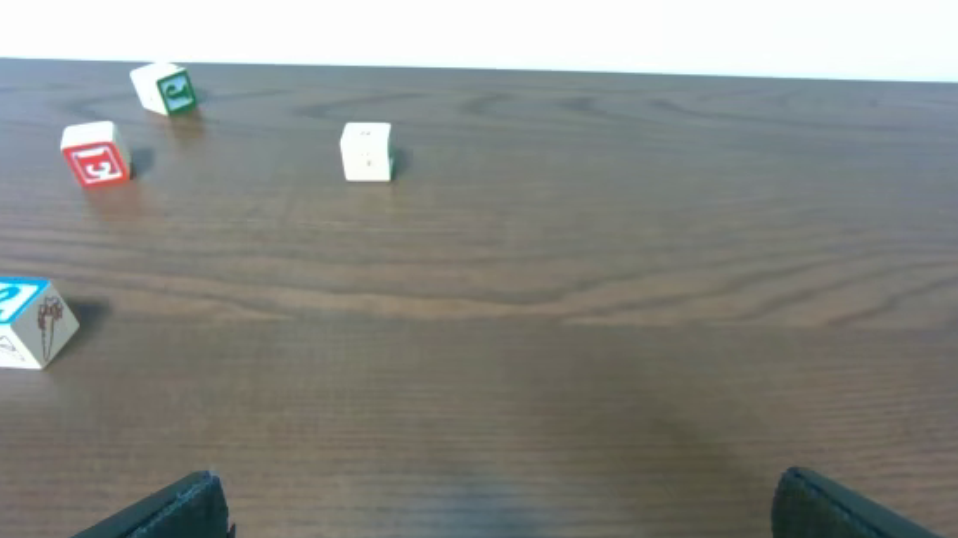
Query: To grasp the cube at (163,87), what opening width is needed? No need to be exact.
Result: To fit around the cube at (163,87), the fingers should spread 4cm.
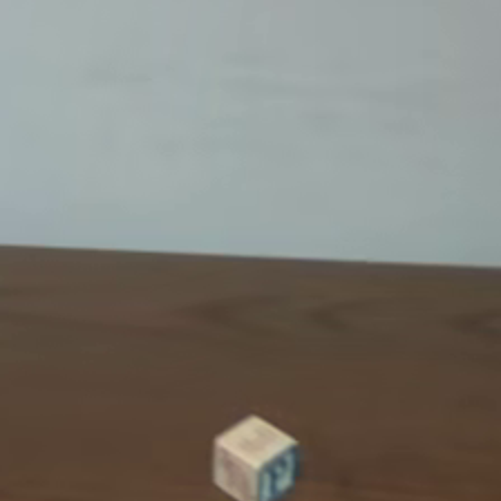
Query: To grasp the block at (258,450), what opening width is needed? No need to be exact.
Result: To fit around the block at (258,450), the fingers should spread 5cm.
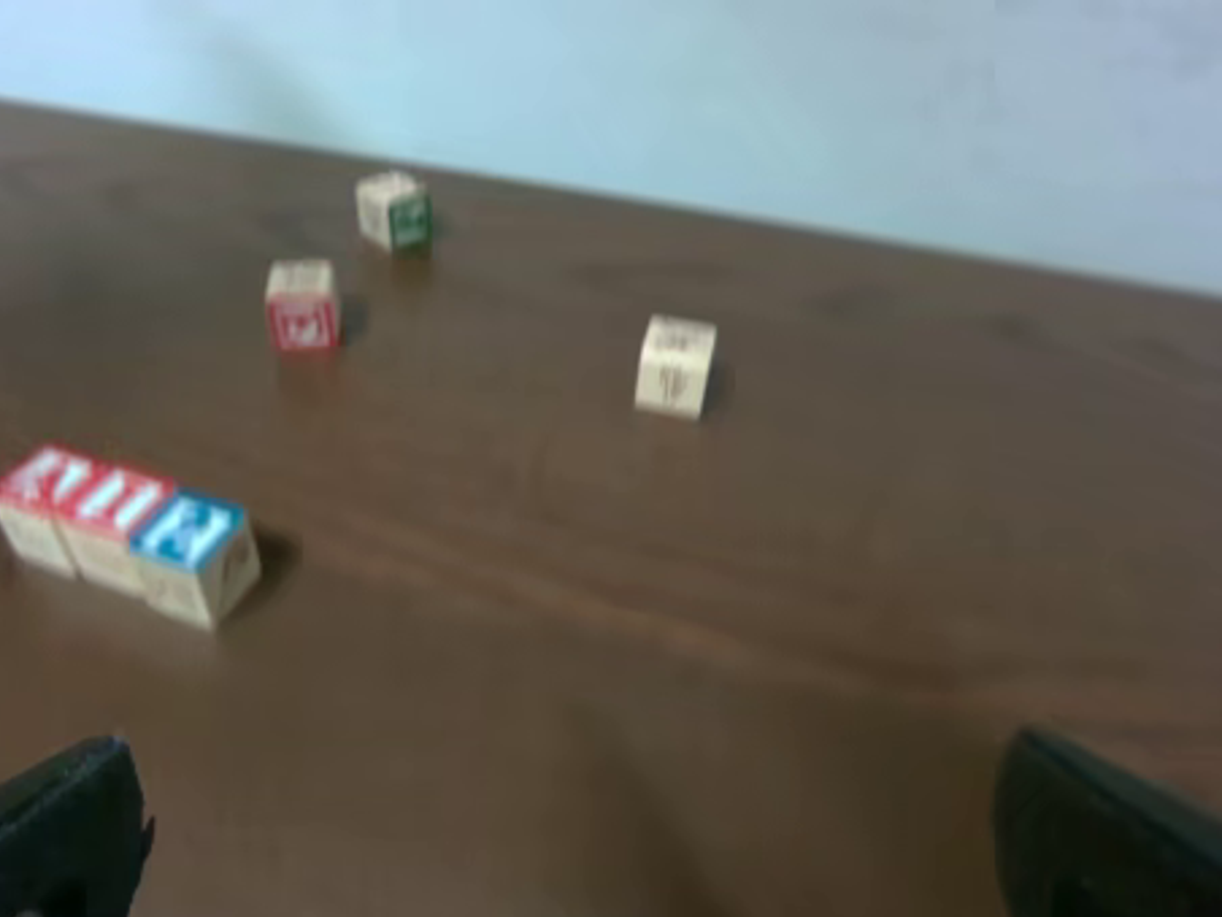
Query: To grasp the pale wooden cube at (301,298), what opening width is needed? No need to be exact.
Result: To fit around the pale wooden cube at (301,298), the fingers should spread 3cm.
